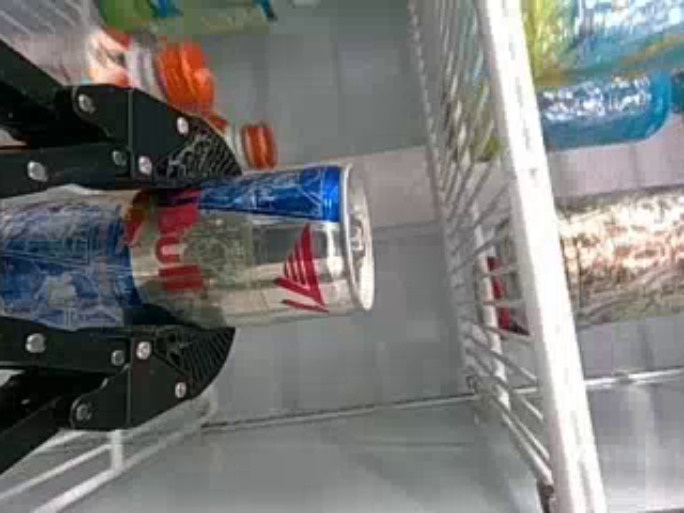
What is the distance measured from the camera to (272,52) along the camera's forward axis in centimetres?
55.1

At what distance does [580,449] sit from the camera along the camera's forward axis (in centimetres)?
14.9

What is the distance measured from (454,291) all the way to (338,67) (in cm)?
28.8

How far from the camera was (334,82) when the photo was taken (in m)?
0.535

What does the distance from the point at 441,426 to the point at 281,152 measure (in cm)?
34.0

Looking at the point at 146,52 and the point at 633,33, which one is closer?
the point at 633,33

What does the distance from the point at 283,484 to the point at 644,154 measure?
1.544 ft

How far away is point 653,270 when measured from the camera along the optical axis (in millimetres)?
195

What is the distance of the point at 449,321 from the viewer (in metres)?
0.484

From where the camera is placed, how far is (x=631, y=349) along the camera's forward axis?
18.23 inches

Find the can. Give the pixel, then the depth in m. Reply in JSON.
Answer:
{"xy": [296, 251], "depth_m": 0.140}

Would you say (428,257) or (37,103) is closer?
(37,103)

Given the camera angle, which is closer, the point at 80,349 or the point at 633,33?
the point at 80,349

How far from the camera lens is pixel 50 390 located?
12.2 cm

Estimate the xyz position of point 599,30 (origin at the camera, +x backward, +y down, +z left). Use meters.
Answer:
(-0.211, -0.109, -0.125)

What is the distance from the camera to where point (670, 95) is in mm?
320

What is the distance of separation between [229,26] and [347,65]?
15.5 centimetres

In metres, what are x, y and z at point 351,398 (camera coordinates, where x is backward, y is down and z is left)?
(-0.493, 0.151, -0.011)
